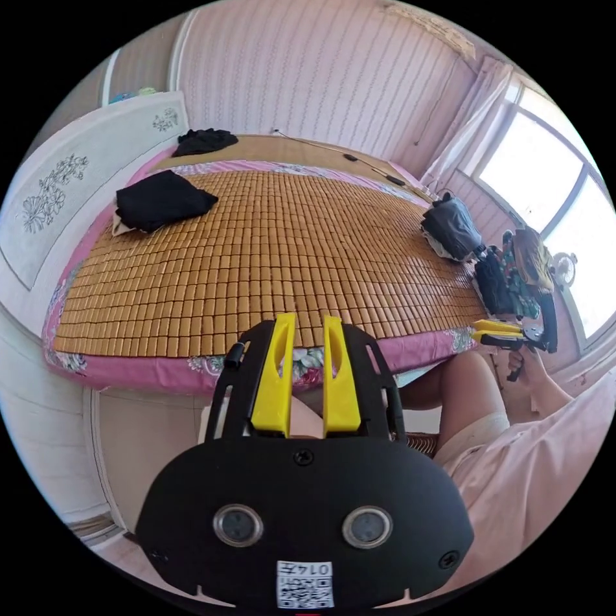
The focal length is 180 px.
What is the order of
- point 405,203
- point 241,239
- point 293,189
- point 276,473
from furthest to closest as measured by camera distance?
point 405,203
point 293,189
point 241,239
point 276,473

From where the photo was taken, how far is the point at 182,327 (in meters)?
0.391

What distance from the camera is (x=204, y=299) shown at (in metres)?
0.440

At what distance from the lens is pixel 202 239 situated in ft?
1.773

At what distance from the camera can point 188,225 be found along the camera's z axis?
56.4 centimetres

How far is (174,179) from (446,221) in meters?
1.306

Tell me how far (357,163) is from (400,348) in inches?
69.12

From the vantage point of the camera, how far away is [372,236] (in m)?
0.758

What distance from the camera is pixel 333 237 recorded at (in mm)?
683

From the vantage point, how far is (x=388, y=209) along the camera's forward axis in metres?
0.964

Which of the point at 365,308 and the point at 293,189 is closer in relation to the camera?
the point at 365,308

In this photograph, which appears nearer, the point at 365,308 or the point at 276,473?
the point at 276,473

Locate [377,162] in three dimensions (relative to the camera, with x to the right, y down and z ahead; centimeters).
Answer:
(81.5, -171.9, 166.0)

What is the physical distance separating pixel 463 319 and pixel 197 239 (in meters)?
1.109

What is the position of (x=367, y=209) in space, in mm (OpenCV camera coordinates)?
(324, -541, 888)

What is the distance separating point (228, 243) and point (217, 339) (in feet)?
1.083

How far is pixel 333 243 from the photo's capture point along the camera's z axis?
0.661m

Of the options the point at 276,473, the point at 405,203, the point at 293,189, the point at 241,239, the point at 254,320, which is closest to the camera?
the point at 276,473

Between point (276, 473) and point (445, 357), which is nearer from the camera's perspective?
point (276, 473)

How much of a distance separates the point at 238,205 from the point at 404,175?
6.898 feet

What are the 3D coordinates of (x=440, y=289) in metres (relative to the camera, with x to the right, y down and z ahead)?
(0.592, -0.089, 0.690)

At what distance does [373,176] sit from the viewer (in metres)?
1.276

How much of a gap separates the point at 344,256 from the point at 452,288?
58.8cm
